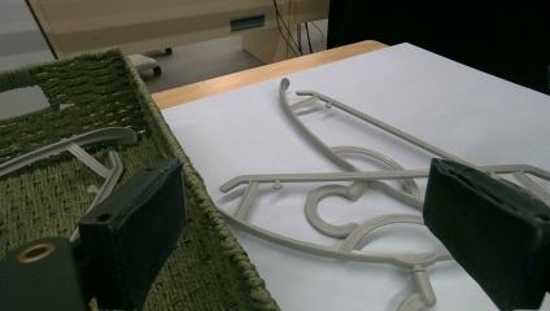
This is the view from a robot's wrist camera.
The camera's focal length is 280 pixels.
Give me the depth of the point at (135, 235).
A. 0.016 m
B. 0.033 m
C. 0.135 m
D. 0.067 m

D. 0.067 m

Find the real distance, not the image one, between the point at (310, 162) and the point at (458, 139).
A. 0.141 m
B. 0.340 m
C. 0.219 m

C. 0.219 m

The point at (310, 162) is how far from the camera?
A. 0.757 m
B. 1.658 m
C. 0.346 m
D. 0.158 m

C. 0.346 m

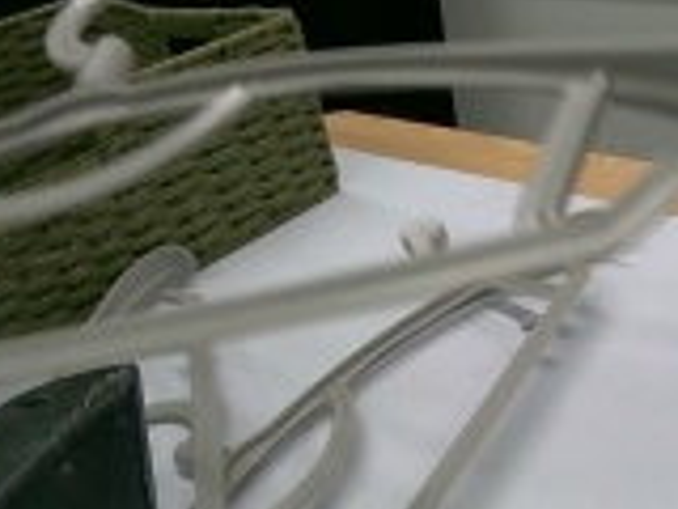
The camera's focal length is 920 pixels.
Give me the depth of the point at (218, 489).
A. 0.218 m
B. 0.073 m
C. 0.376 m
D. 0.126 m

C. 0.376 m

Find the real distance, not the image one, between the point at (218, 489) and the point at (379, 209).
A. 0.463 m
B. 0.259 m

B. 0.259 m

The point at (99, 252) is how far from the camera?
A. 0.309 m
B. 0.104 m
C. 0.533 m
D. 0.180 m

C. 0.533 m

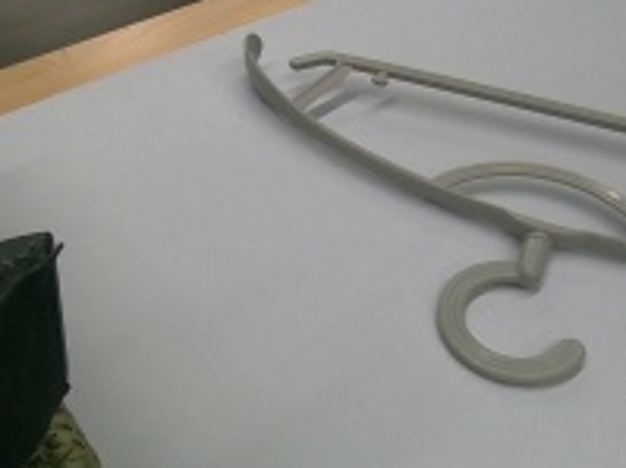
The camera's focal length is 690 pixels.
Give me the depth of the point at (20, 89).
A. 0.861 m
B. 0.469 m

B. 0.469 m

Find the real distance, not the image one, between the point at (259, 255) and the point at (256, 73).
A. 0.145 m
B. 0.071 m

A. 0.145 m

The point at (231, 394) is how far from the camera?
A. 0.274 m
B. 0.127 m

A. 0.274 m

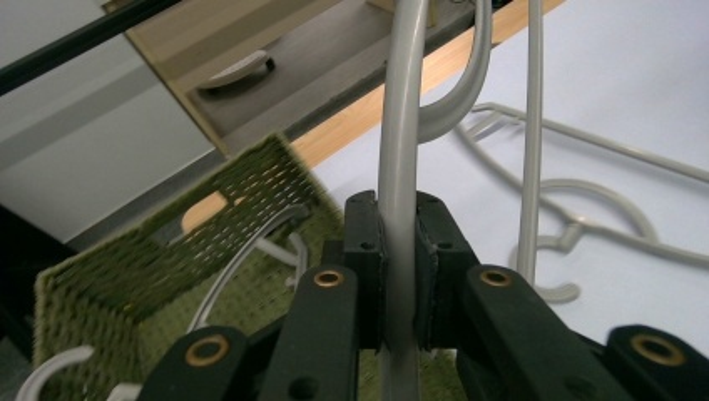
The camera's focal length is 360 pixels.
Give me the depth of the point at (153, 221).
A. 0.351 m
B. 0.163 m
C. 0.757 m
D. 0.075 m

A. 0.351 m

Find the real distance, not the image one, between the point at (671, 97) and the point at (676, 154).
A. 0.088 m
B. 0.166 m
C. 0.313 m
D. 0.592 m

A. 0.088 m

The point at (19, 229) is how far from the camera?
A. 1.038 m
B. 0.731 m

A. 1.038 m

